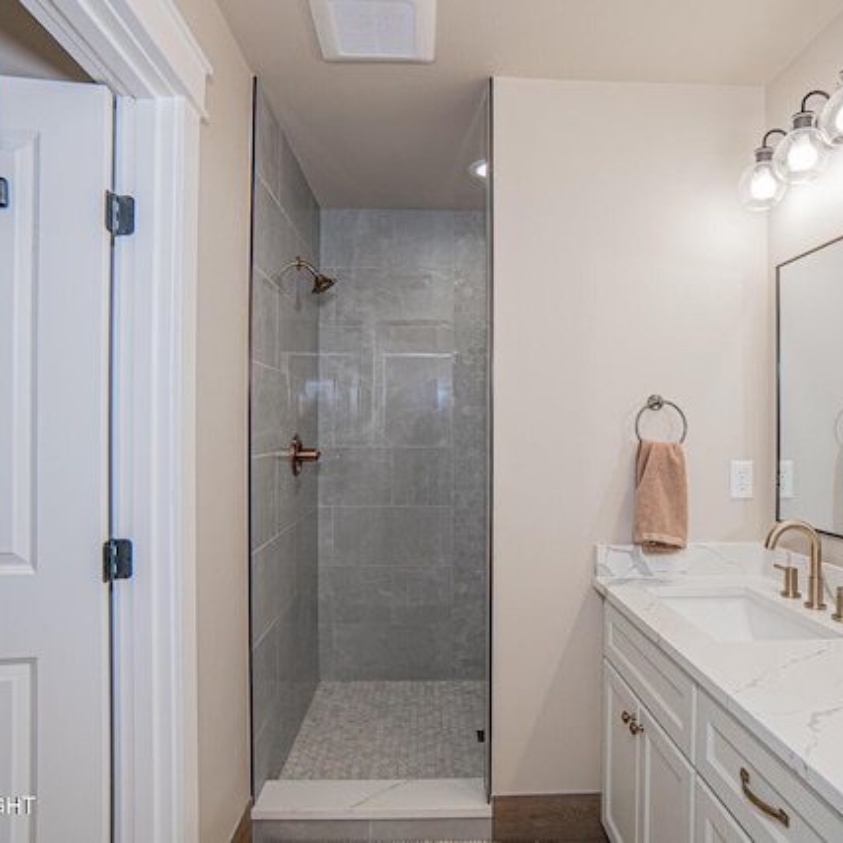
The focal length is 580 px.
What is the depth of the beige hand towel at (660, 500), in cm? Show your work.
Edge pixels: (664, 441), (659, 549)
Physical span: about 34.5 cm
Span in pixels = sqrt((664 - 659)^2 + (549 - 441)^2) = 108 px
Depth = focal length * physical span / span in pixels = 580 * 34.5 / 108 = 185.3 cm
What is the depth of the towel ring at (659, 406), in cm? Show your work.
Edge pixels: (633, 422), (688, 422)
Physical span: about 18.4 cm
Span in pixels = 688 - 633 = 55 px
Depth = focal length * physical span / span in pixels = 580 * 18.4 / 55 = 194.0 cm
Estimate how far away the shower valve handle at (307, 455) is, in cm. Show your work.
Edge pixels: (297, 434), (297, 475)
Physical span: about 18.7 cm
Span in pixels = 475 - 434 = 41 px
Depth = focal length * physical span / span in pixels = 580 * 18.7 / 41 = 264.5 cm
